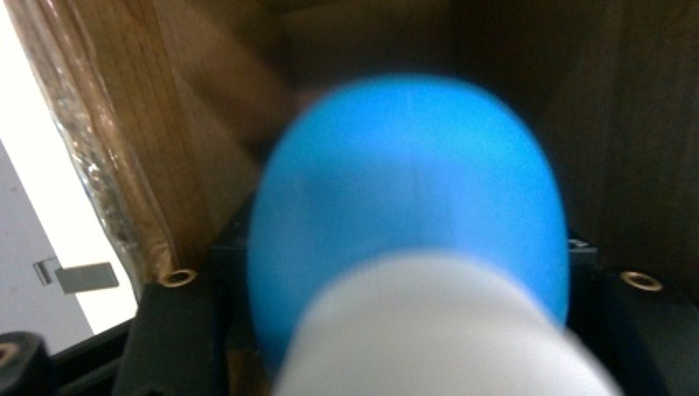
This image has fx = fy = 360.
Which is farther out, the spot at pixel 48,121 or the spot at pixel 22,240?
spot at pixel 22,240
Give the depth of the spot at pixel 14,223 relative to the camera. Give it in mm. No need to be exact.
271
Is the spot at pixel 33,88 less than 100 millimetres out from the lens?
No.
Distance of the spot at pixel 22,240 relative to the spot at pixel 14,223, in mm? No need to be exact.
15
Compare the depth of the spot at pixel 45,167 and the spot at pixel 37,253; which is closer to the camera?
spot at pixel 45,167
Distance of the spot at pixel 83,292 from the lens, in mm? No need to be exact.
276
